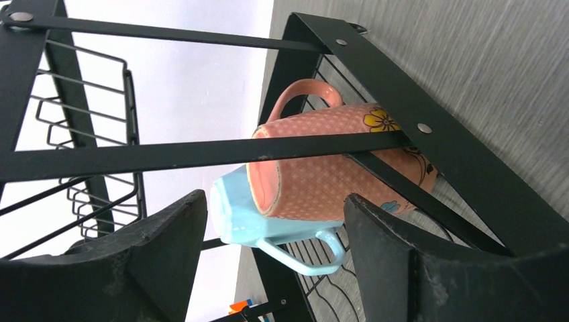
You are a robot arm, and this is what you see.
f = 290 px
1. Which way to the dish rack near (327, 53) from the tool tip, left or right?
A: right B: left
A
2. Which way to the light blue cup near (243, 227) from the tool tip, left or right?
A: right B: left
B
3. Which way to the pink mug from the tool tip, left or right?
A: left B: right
B
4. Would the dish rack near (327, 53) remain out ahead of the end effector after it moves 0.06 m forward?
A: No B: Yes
B
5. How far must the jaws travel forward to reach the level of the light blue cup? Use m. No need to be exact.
0.03 m
